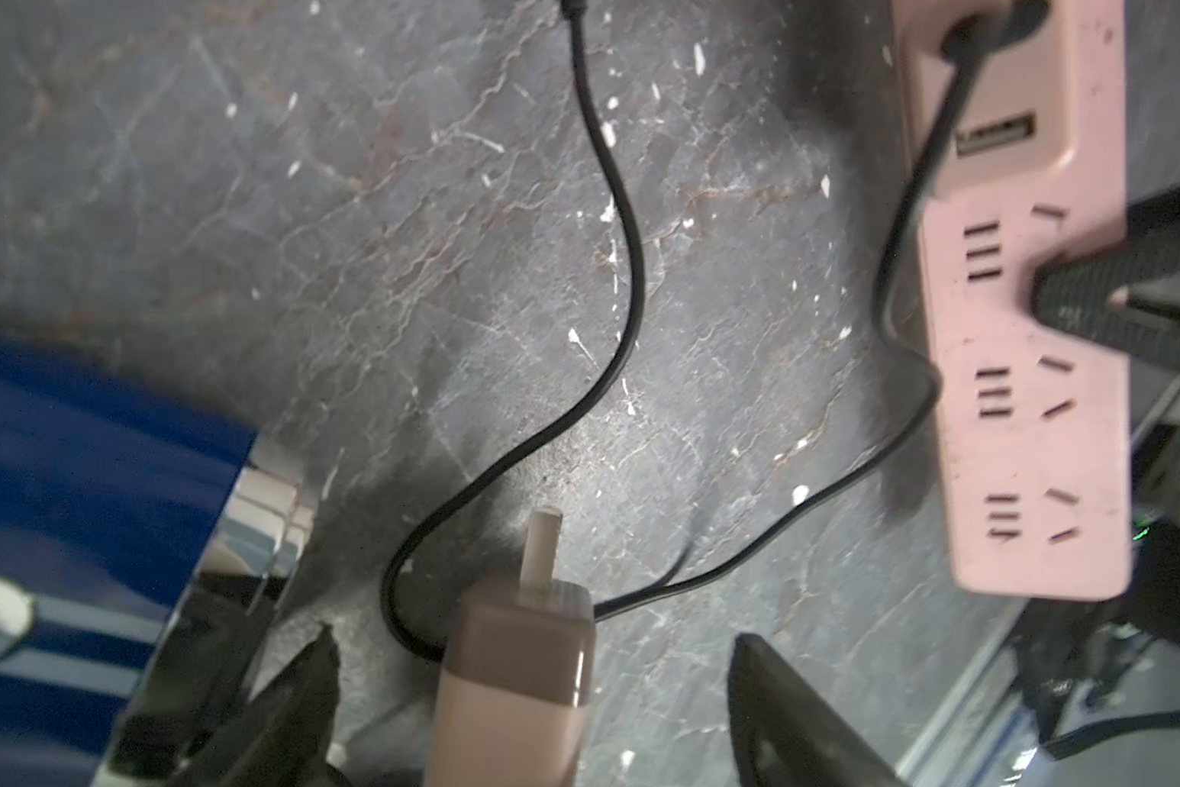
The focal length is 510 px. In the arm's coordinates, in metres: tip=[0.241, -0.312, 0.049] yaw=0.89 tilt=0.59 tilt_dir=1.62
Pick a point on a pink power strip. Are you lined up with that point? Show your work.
Pink power strip: pixel (1035, 395)
Going straight down, the gripper lands at: (531, 672)
Error right in the picture ≈ 0.166 m
Error up in the picture ≈ 0.040 m
Picture right, in the arm's axes = (cos(yaw), sin(yaw)) = (cos(0.89), sin(0.89)) = (0.629, 0.777)
Picture up, in the arm's axes = (-sin(yaw), cos(yaw)) = (-0.777, 0.629)
Move = error right × picture right + error up × picture up = 0.166 × (0.629, 0.777) + 0.040 × (-0.777, 0.629) = (0.073, 0.154) m
Goal = tip + move = (0.241, -0.312) + (0.073, 0.154) = (0.314, -0.158) m
Distance to move = √(0.073² + 0.154²) = 0.170 m
Lined up (within 0.02 m)? 0.170 ≥ 0.02, so no
